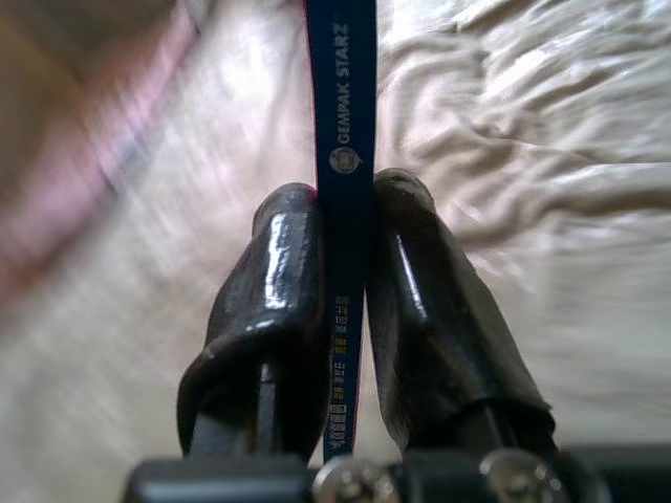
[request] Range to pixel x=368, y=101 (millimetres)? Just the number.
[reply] 66
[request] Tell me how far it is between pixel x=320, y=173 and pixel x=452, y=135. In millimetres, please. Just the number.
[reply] 356
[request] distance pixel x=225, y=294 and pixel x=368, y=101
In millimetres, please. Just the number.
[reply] 38
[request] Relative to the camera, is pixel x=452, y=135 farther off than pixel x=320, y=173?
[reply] yes
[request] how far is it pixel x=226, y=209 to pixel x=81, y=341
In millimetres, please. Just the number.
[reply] 271
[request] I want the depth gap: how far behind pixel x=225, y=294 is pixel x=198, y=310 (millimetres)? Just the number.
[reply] 398
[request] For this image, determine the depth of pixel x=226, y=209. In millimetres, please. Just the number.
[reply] 559
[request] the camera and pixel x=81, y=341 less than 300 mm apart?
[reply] no
